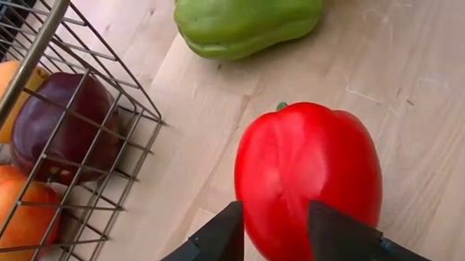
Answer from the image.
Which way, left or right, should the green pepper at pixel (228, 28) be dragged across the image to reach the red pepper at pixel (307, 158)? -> Right
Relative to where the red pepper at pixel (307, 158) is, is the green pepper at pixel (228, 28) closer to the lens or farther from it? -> Farther
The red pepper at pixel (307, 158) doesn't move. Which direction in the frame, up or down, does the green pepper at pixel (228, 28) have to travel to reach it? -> Down
